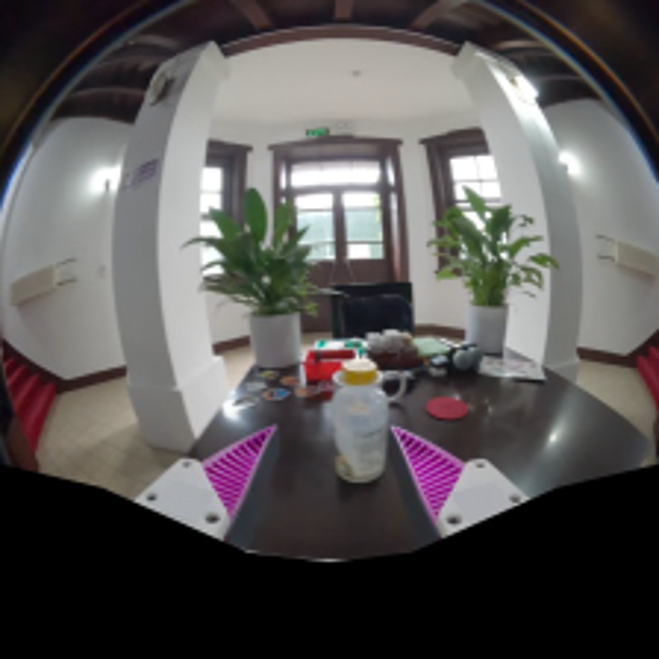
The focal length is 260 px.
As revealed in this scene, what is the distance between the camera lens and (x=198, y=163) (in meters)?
1.26

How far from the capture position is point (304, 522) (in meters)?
0.24

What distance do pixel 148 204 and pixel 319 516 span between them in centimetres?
148.2

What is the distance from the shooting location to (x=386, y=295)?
1.21 meters

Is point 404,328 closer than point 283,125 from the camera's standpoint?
Yes

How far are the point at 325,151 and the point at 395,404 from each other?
3.98 meters

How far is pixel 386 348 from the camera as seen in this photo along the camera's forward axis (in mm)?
730

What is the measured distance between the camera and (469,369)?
630mm

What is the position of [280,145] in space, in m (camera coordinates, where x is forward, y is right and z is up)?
(3.058, -0.733, 2.716)

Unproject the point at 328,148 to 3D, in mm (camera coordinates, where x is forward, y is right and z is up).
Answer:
(3184, -35, 2709)

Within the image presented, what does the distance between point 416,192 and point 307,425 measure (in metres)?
3.73

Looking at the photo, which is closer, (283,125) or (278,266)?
(278,266)

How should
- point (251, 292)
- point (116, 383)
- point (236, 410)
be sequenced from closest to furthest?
point (236, 410) < point (251, 292) < point (116, 383)

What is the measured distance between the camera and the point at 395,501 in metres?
0.27

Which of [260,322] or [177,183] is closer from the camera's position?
[260,322]

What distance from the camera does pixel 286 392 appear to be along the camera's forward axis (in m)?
0.60

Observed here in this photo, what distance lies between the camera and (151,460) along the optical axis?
1.17 meters

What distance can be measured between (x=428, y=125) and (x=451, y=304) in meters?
2.90

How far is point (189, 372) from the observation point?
1352mm

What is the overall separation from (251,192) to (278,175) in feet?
10.99

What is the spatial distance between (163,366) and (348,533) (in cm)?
134.1

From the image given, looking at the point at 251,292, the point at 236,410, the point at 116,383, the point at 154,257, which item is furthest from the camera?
the point at 116,383

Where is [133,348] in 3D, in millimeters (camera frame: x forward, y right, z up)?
(1167, -1143, -117)
